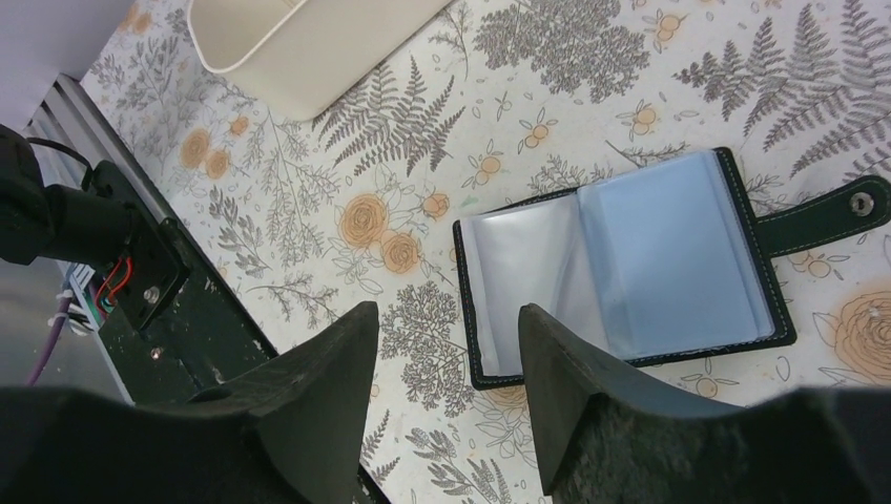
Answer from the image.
gap fingertips the card holder located at 633,252	5.1 in
fingertips to the stitched black holder located at 852,209	7.0 in
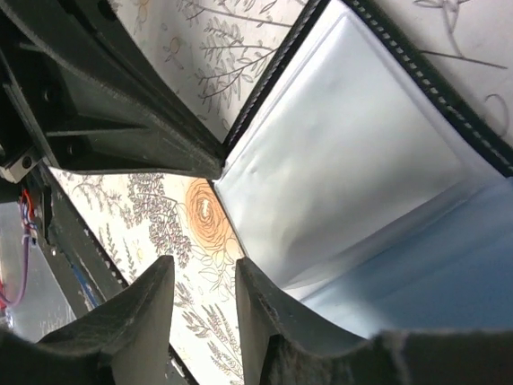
gap fingertips the card holder located at 368,156	2.7 in
